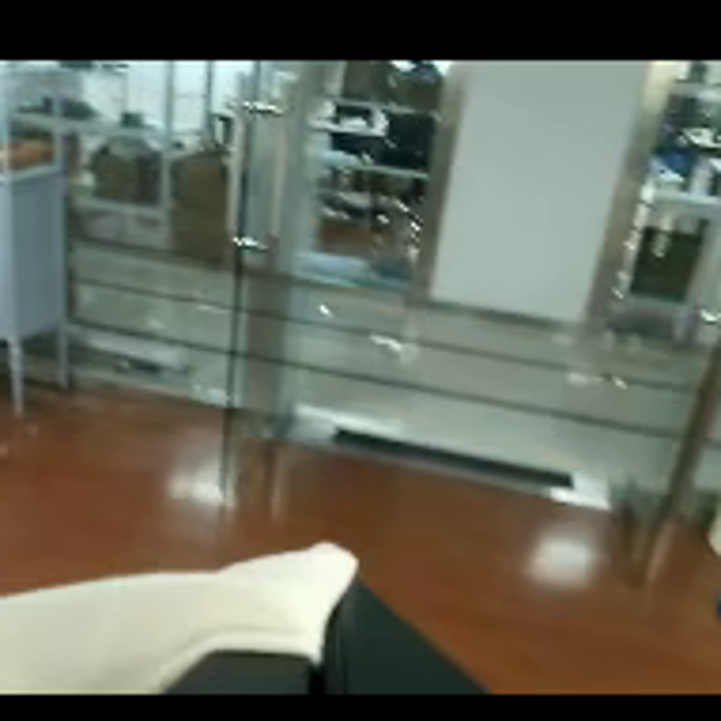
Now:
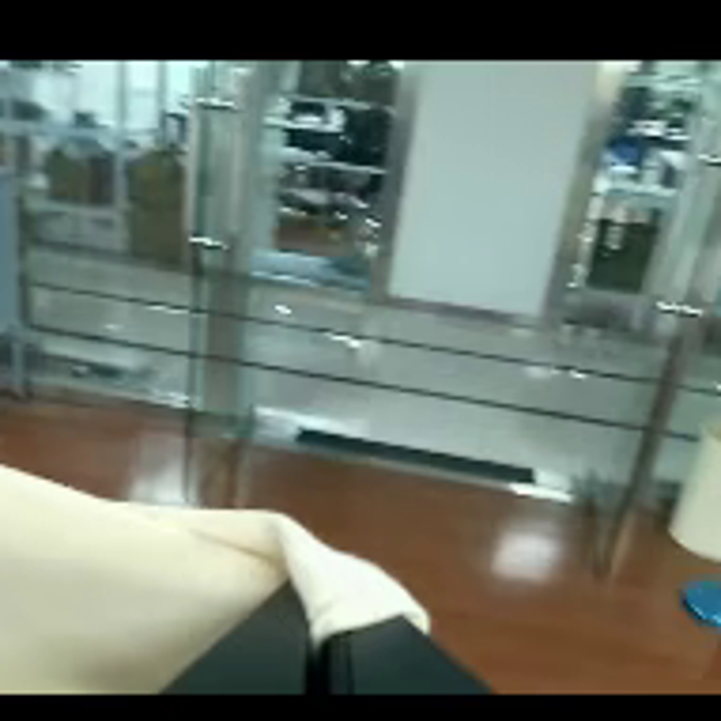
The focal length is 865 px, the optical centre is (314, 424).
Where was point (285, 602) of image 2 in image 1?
moved
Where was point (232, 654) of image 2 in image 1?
on the gripper
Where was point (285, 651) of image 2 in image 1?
on the gripper
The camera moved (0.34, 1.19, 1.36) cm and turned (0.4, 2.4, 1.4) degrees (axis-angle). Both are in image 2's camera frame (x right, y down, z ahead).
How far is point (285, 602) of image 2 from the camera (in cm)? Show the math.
Same point in image 1: it moved, so can't triangulate
Estimated depth ≈ 17.4 cm
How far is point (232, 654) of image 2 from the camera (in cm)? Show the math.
Same point in image 1: it moves with the camera, so can't triangulate
Estimated depth ≈ 14.5 cm
